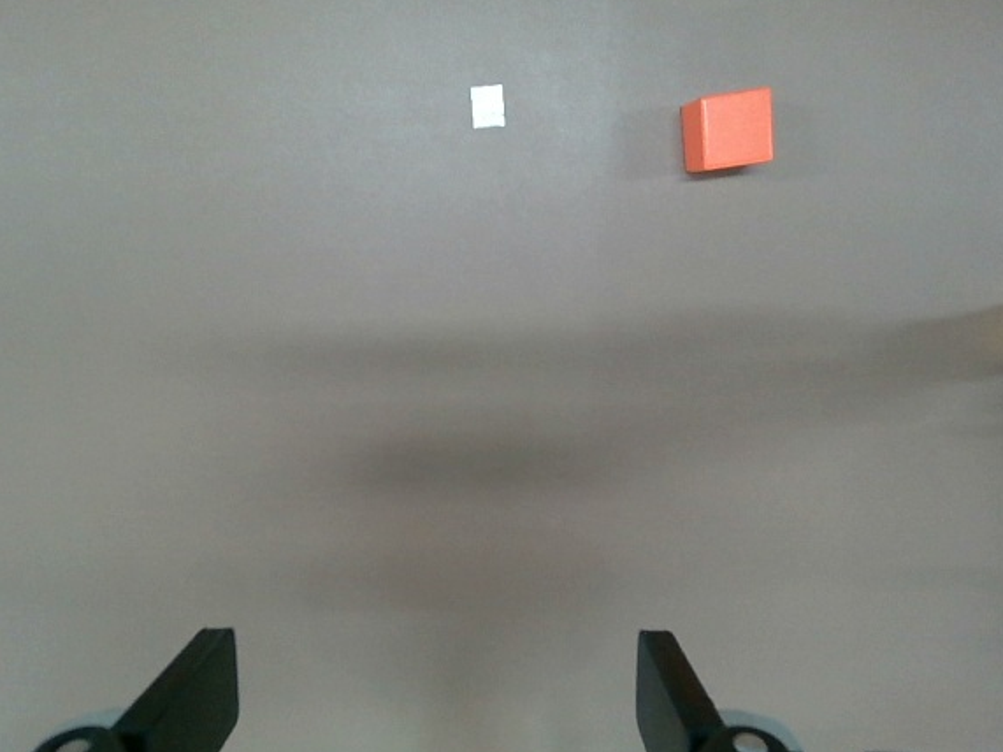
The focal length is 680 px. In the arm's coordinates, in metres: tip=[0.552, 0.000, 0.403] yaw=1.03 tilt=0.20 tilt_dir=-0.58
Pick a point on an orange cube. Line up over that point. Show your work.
Orange cube: pixel (728, 127)
Going straight down, the gripper lands at: (471, 322)
Gap right in the image ≈ 0.184 m
Gap up in the image ≈ 0.143 m
Image right, in the arm's axes = (cos(yaw), sin(yaw)) = (cos(1.03), sin(1.03)) = (0.515, 0.857)
Image up, in the arm's axes = (-sin(yaw), cos(yaw)) = (-0.857, 0.515)
Move = gap right * image right + gap up * image up = 0.184 * (0.515, 0.857) + 0.143 * (-0.857, 0.515) = (-0.028, 0.231) m
Target = tip + move = (0.552, 0.000) + (-0.028, 0.231) = (0.524, 0.231) m
Distance to move = sqrt((-0.028)^2 + 0.231^2) = 0.233 m
Lined up before moving (within 0.02 m)? 0.233 >= 0.02, so no
